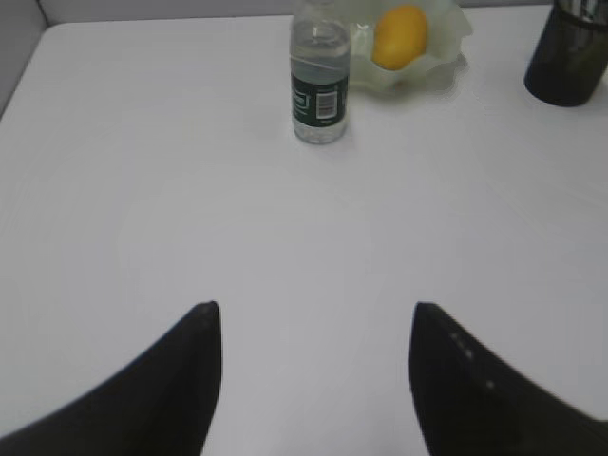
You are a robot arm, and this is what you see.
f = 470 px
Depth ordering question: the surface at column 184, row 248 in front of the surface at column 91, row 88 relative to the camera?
yes
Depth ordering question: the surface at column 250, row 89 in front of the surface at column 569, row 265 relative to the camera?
no
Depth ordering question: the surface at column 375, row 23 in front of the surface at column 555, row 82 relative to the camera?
no
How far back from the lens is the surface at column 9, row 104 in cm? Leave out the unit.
54.6
